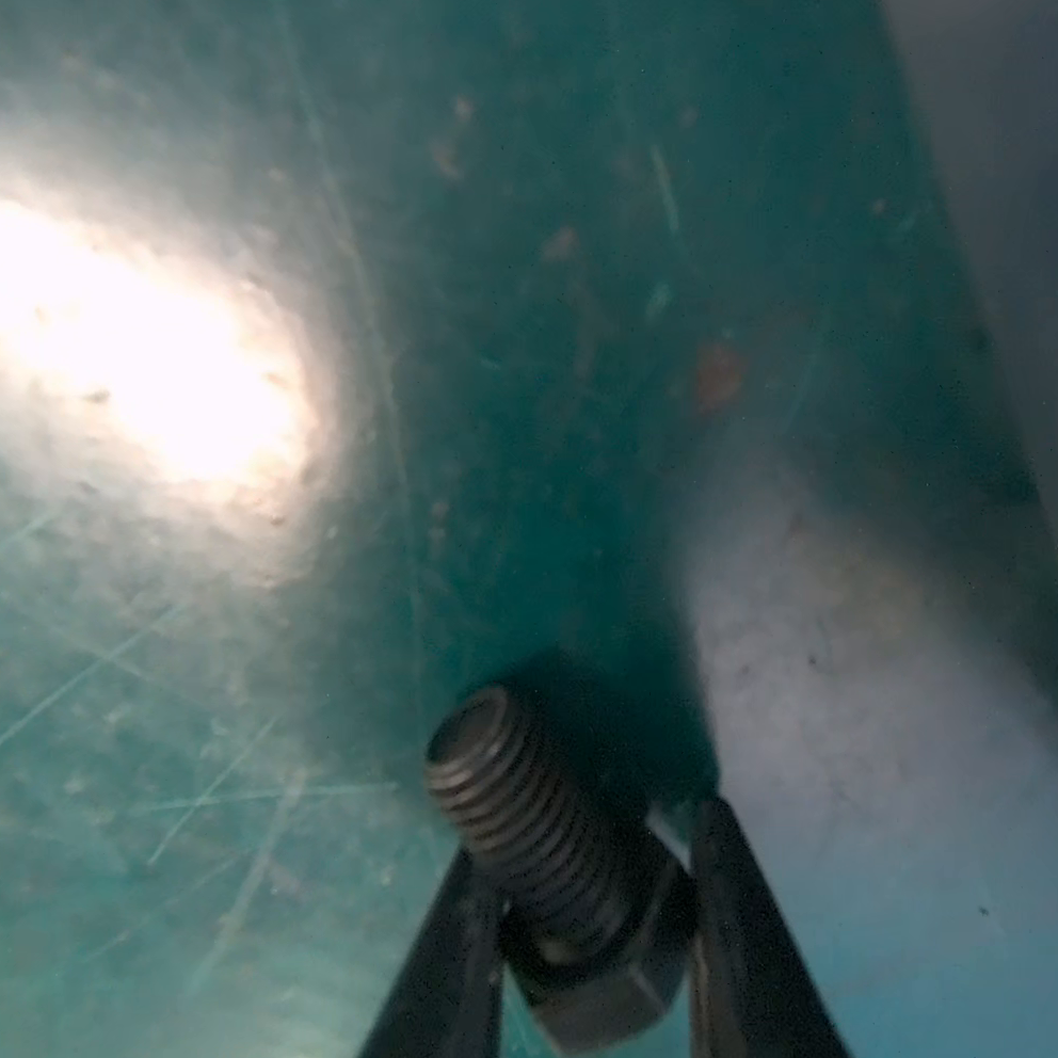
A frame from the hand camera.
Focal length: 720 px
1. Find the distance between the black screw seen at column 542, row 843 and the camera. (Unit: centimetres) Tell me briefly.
From the lens, the black screw seen at column 542, row 843 is about 7.6 centimetres away.
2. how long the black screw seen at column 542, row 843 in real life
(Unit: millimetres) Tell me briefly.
Tip to tip, the black screw seen at column 542, row 843 measures about 30 millimetres.
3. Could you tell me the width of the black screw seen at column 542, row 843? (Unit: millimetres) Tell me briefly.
The estimated width of the black screw seen at column 542, row 843 is 13 millimetres.
